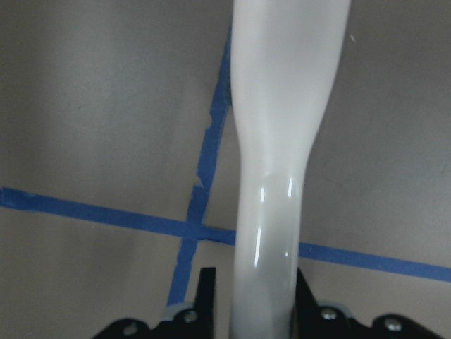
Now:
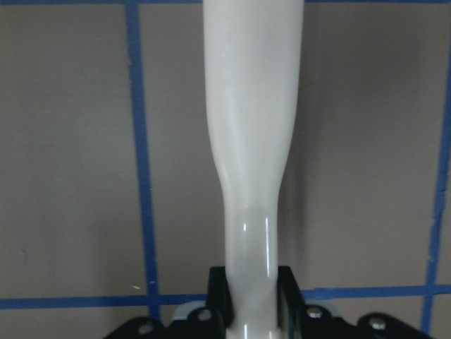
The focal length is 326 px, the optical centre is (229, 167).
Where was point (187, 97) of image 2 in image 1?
out of view
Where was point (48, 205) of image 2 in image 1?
out of view
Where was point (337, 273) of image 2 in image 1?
[43, 171]
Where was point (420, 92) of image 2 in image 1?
out of view
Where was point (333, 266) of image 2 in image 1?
[37, 158]
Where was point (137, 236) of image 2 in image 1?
out of view
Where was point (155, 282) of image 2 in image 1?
out of view
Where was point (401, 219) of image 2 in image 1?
[156, 103]
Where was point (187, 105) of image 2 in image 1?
out of view
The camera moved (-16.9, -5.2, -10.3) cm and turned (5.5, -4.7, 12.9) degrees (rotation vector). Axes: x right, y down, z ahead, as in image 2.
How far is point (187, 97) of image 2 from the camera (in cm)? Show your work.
Match in image 1: out of view, so can't triangulate
Depth by eye ≈ 24.2 cm
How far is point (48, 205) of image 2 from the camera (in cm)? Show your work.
Match in image 1: out of view, so can't triangulate
Depth by eye ≈ 25.4 cm
